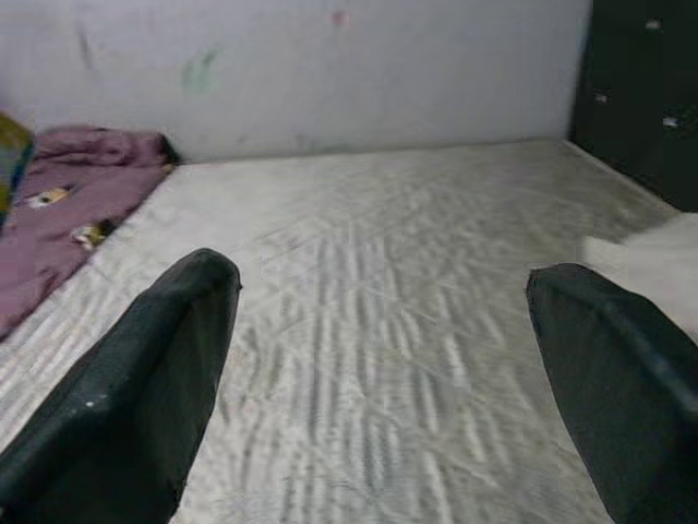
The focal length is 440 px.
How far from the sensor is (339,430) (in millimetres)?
553

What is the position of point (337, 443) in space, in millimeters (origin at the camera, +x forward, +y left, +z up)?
(538, 13, -227)

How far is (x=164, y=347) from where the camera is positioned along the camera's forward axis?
0.07m

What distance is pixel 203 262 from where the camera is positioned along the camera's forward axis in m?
0.09

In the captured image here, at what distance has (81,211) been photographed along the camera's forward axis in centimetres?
110.7

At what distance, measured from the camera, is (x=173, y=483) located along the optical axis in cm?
7.2

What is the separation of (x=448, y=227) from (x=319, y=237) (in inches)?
11.26

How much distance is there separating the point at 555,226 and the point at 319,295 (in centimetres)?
54.3

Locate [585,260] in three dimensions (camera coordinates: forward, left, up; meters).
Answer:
(0.845, -0.450, -0.007)

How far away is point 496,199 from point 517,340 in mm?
507

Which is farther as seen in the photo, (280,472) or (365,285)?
(365,285)

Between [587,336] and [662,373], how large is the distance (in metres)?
0.02

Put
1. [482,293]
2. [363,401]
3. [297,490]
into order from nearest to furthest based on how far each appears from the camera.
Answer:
[297,490] < [363,401] < [482,293]

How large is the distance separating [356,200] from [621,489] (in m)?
1.08

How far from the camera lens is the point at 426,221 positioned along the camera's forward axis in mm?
1015

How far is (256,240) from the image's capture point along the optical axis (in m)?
0.98

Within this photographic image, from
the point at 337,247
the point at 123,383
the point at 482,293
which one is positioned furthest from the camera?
the point at 337,247

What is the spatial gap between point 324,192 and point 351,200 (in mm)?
93

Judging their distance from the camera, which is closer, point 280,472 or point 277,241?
point 280,472

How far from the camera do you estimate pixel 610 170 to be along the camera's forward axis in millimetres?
1187

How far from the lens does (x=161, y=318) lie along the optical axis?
6.9 cm

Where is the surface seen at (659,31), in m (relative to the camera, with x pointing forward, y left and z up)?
(0.999, -0.695, 0.503)

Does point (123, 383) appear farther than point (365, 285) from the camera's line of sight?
No
